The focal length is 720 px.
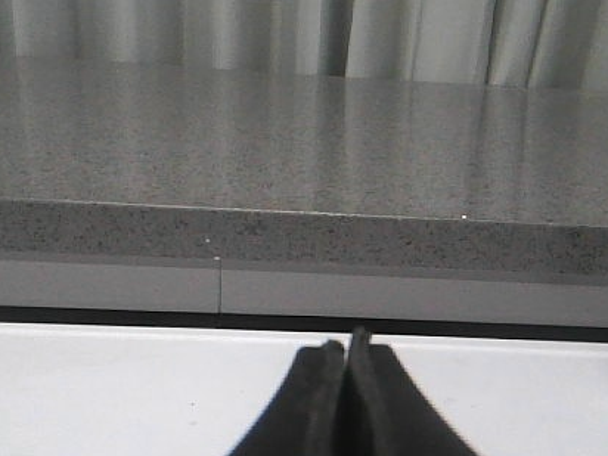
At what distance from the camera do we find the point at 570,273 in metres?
0.524

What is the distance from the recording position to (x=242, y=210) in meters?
0.520

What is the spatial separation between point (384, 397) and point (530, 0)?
39.97 inches

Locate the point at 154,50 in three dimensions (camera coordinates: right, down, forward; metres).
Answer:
(-0.221, -0.262, 1.086)

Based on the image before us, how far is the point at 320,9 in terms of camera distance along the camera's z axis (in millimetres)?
1013

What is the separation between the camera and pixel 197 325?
0.563 meters

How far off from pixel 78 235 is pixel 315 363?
0.446 meters

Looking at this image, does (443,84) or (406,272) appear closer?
(406,272)

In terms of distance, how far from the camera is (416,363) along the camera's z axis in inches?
20.25

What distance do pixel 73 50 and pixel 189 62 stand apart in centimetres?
17.9

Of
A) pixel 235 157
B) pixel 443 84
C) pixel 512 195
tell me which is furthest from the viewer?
pixel 443 84

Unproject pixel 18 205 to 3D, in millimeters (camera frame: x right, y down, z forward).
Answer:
(-200, -16, 523)

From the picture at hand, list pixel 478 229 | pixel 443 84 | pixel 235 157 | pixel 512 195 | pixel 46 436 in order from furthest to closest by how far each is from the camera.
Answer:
pixel 443 84
pixel 235 157
pixel 512 195
pixel 478 229
pixel 46 436

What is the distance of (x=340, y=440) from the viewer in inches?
4.09

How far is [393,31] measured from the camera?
1055 millimetres

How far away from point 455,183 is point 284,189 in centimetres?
14.3

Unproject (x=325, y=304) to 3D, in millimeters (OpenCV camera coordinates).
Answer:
(16, 59, 551)

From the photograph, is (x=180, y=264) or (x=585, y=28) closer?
(x=180, y=264)

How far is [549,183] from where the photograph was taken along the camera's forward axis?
59.6cm

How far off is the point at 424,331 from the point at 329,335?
74 millimetres

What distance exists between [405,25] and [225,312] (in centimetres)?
64.8

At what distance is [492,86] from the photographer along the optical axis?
1.023m

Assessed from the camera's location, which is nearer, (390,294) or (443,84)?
(390,294)
